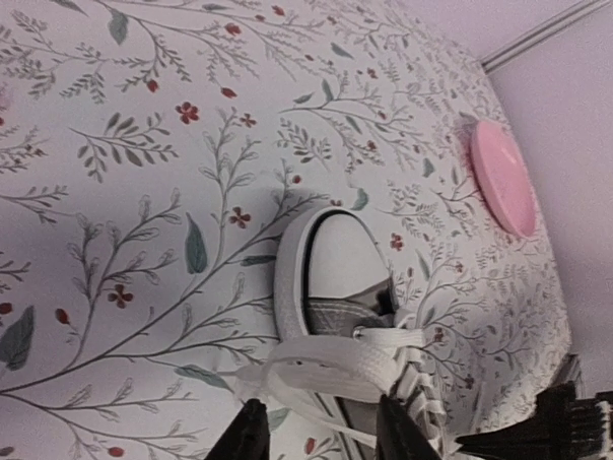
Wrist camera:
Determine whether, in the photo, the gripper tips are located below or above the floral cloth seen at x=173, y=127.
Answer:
The gripper tips appear below the floral cloth seen at x=173, y=127 in the photo.
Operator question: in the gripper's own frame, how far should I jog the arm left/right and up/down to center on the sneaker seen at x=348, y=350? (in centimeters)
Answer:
It's 1.3 centimeters right and 4.0 centimeters down in the gripper's frame.
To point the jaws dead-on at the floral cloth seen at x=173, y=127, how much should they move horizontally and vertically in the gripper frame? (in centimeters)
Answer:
Move 9.3 centimeters left and 6.6 centimeters up.
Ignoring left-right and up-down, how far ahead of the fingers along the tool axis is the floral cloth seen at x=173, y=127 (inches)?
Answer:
Around 5.6 inches to go.
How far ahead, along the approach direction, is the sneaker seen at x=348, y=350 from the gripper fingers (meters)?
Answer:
It's 0.070 meters.
